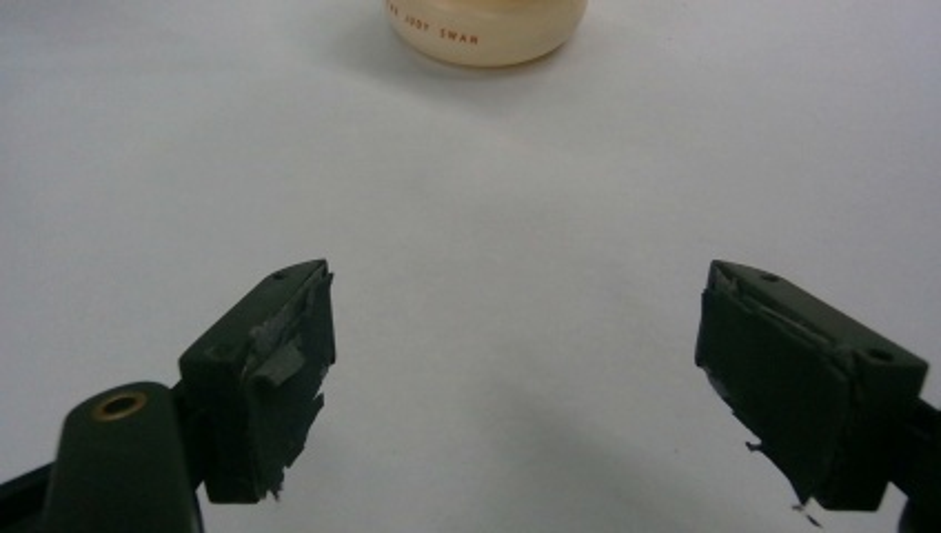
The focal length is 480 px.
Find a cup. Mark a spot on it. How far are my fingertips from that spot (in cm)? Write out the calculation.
Where the fingertips would meet: pixel (508, 294), depth ≈ 11.2 cm
Cup: pixel (487, 27), depth ≈ 21.0 cm
Forward = object depth - fingertip depth = 21.0 - 11.2 = 9.8 cm
Right of the fingertips ≈ -0.1 cm
Down from the fingertips ≈ -11.1 cm
Distance = √(forward² + right² + down²) = √(9.8² + (-0.1)² + (-11.1)²) = 14.8 cm
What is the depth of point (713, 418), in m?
0.14
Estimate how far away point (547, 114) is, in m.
0.22
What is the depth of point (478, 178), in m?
0.19
